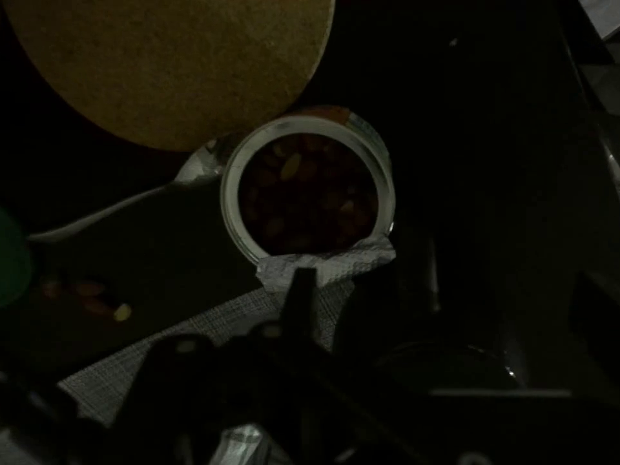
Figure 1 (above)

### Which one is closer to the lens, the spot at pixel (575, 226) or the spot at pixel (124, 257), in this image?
spot at pixel (575, 226)

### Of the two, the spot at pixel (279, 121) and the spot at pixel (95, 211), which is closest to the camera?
spot at pixel (279, 121)

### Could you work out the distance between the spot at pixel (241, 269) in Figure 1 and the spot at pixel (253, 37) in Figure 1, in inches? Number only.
6

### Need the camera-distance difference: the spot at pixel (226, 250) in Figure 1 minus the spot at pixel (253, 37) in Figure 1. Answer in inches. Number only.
2

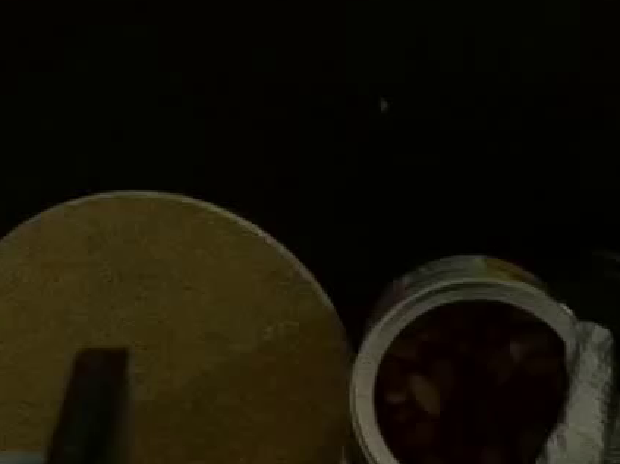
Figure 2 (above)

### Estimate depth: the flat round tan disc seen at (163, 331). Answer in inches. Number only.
17

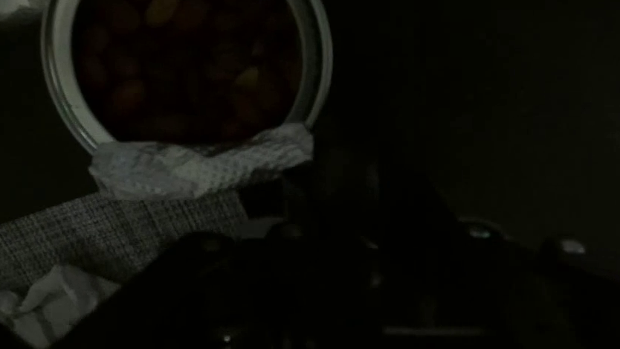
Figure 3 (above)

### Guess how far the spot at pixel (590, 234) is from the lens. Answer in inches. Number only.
10

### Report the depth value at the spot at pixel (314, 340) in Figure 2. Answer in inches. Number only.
17

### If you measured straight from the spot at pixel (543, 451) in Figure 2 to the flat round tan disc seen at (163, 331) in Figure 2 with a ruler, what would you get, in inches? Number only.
6

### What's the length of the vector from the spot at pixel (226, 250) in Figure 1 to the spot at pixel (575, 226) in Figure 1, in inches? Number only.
9

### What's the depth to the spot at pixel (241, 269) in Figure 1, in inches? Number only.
13

